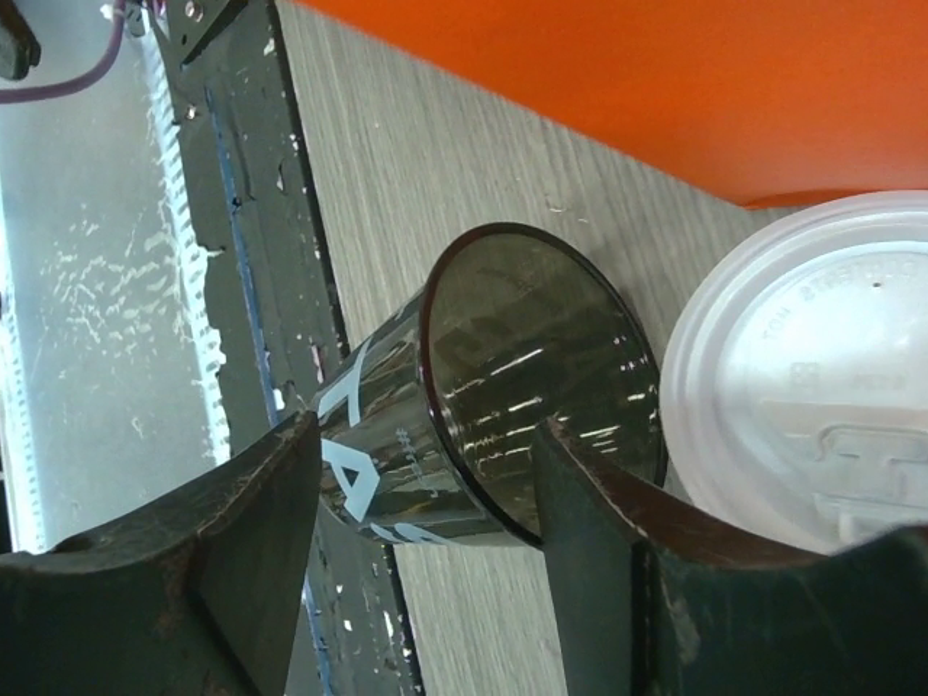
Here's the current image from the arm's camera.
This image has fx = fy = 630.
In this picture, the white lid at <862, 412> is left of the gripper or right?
right
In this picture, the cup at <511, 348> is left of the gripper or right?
right
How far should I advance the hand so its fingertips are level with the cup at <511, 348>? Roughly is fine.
3 cm
